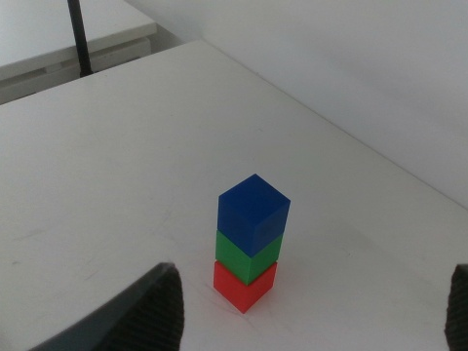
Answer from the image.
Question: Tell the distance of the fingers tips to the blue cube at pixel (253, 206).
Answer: The Euclidean distance from the gripper fingertips to the blue cube at pixel (253, 206) is 298 millimetres.

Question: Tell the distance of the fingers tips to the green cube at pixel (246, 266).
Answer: The Euclidean distance from the gripper fingertips to the green cube at pixel (246, 266) is 333 millimetres.

